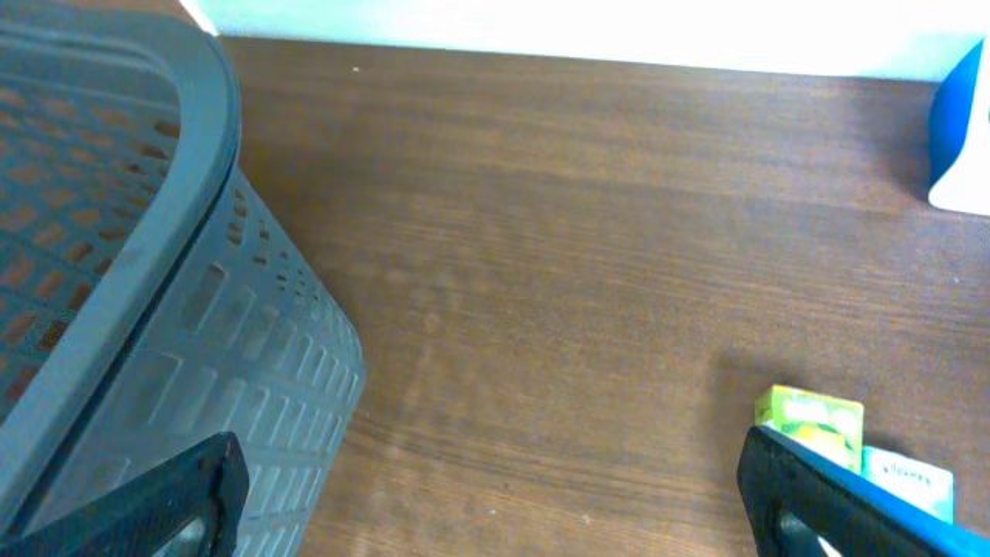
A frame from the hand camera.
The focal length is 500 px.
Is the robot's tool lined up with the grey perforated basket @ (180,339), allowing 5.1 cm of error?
no
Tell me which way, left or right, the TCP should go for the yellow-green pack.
Confirmed: right.
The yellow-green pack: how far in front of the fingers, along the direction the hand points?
17.7 cm ahead.
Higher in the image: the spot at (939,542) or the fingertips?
The fingertips are higher in the image.
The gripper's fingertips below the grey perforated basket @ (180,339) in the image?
Yes.
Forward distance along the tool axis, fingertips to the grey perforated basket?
It's 7.8 cm.
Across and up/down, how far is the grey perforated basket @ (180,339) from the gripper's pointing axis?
Go 11.1 cm to the left and 2.4 cm down.
